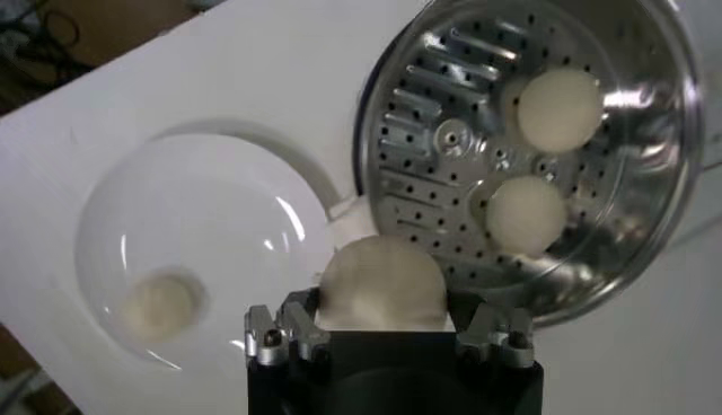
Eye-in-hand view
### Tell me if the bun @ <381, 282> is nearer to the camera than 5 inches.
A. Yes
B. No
B

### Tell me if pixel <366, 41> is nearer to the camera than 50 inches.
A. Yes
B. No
A

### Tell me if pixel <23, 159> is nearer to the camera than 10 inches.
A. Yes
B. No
B

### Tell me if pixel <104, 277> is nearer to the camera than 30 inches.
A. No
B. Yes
B

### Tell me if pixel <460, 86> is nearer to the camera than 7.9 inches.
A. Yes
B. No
B

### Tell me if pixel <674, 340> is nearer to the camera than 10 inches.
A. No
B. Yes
A

